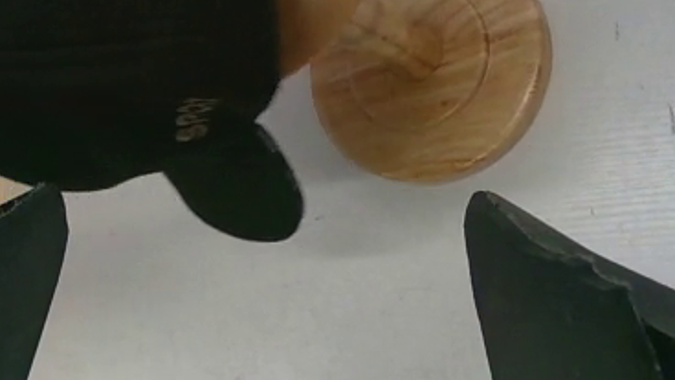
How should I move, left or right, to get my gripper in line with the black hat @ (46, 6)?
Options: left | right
left

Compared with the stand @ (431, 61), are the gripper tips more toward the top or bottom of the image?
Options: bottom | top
bottom

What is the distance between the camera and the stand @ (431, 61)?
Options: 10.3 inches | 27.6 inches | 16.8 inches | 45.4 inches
16.8 inches

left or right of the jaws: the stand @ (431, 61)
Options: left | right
right

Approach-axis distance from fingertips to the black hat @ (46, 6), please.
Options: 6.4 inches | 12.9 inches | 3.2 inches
3.2 inches

